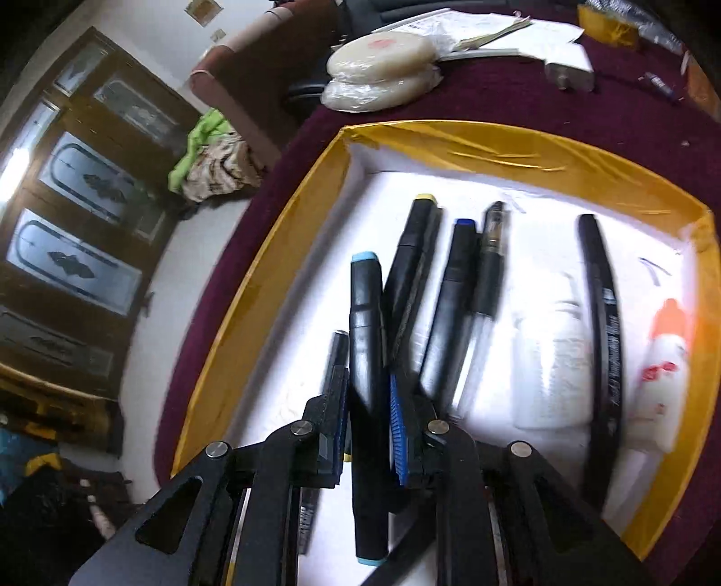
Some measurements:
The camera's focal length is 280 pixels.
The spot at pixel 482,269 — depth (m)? It's about 0.119 m away.
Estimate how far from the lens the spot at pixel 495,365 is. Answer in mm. About 109 mm.
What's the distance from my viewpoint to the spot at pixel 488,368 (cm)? Around 11.0 cm.
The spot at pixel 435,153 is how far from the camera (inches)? Roughly 5.5 in.
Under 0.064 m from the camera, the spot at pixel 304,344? no
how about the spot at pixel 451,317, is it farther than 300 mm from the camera no
